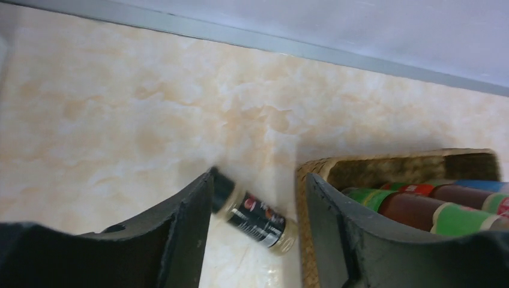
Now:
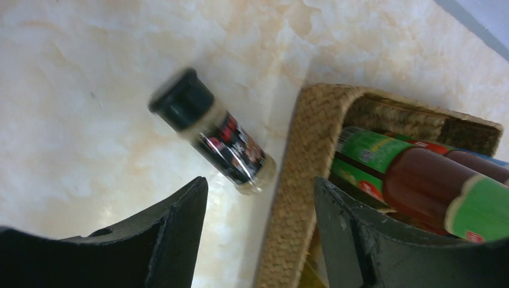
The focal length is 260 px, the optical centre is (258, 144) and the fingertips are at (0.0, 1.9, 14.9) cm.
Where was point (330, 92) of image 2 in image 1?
[314, 167]
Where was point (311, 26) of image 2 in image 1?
[288, 122]
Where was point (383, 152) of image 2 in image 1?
[371, 203]
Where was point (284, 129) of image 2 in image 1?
[291, 205]
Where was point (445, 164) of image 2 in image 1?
[420, 201]
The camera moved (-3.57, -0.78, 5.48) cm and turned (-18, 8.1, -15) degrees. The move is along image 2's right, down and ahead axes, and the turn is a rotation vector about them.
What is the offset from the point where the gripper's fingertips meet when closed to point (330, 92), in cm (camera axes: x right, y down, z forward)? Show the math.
Match in image 1: (314, 167)
Lens distortion: small
Corrected for the turn = (314, 167) rotated by (18, -8.1, 15) degrees = (280, 94)
Shift in x = 280 − 330 = -50 px
Pixels from centre = 280 − 258 = 22 px
Depth = (focal length × move right − pixels from centre × move ahead) ÷ shift = (260 × (-3.57) − 22 × 5.48) ÷ (-50) = (-928.2 − 120.56) ÷ (-50) = -1048.76 ÷ (-50) = 21.0 cm
Right of the camera = (x − centre x) × depth ÷ focal length = (330 − 258) × 21.0 ÷ 260 = 5.8 cm
Down from the camera = (y − centre y) × depth ÷ focal length = (92 − 144) × 21.0 ÷ 260 = -4.2 cm
Offset = (right, down, depth) − fingertips = (5.8, -4.2, 21.0) − (0.0, 1.9, 14.9) = (5.8, -6.1, 6.1) cm
Between the fingers? no
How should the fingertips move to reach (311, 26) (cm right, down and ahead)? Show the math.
Match in image 1: (288, 122)
Lens distortion: small
Corrected for the turn = (288, 122) rotated by (18, -8.1, 15) degrees = (268, 40)
Shift in x = 268 − 311 = -43 px
Pixels from centre = 268 − 258 = 10 px
Depth = (focal length × move right − pixels from centre × move ahead) ÷ shift = (260 × (-3.57) − 10 × 5.48) ÷ (-43) = (-928.2 − 54.8) ÷ (-43) = -983 ÷ (-43) = 22.9 cm
Right of the camera = (x − centre x) × depth ÷ focal length = (311 − 258) × 22.9 ÷ 260 = 4.7 cm
Down from the camera = (y − centre y) × depth ÷ focal length = (26 − 144) × 22.9 ÷ 260 = -10.4 cm
Offset = (right, down, depth) − fingertips = (4.7, -10.4, 22.9) − (0.0, 1.9, 14.9) = (4.7, -12.3, 8.0) cm
Between the fingers? no
